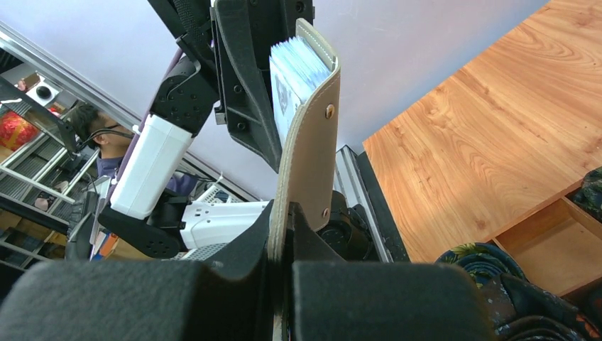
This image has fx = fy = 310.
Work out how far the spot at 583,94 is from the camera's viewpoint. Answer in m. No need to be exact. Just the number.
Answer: 0.43
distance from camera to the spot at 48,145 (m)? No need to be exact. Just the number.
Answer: 3.63
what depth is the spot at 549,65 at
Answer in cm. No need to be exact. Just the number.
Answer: 50
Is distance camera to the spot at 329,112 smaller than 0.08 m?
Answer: No
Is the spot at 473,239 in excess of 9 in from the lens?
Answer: Yes
